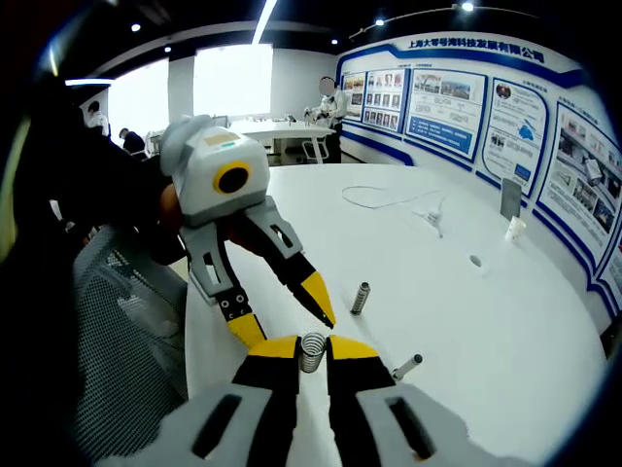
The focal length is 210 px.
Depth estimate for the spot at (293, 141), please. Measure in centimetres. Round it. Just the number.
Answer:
249
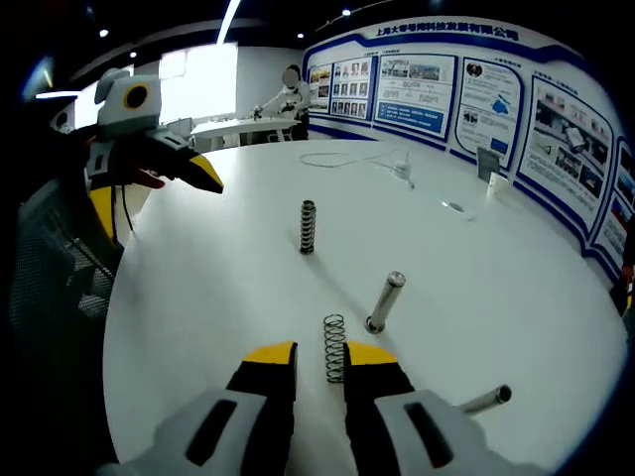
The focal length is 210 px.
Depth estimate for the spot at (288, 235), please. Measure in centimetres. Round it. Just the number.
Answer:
25
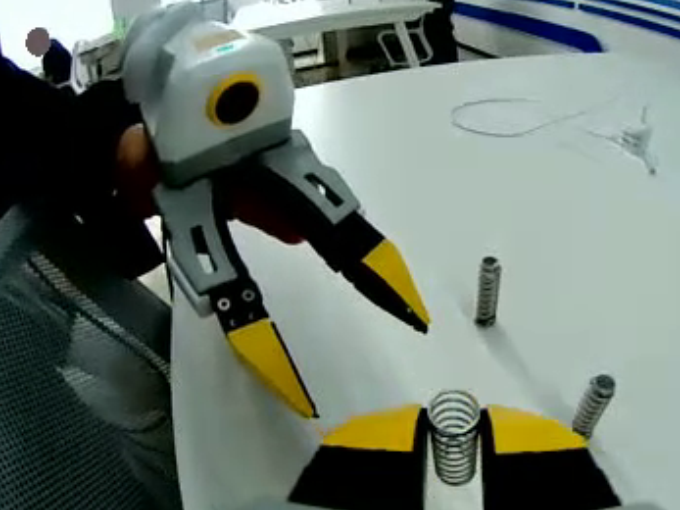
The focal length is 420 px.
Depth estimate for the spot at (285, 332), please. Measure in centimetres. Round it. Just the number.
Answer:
32
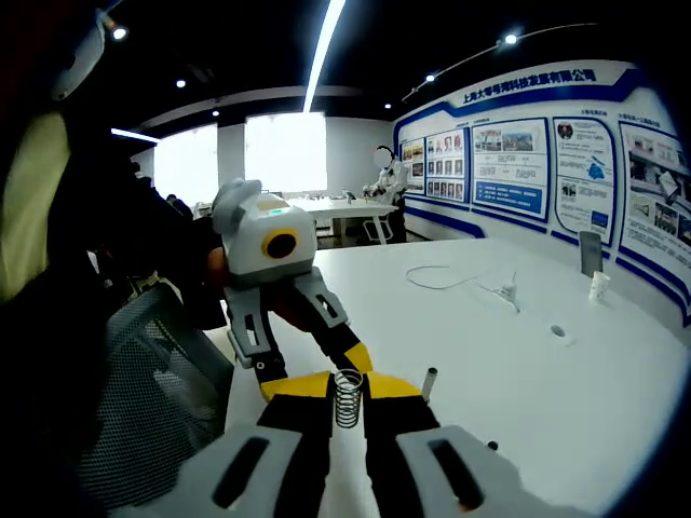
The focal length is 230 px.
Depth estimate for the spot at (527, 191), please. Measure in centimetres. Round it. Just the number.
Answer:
168
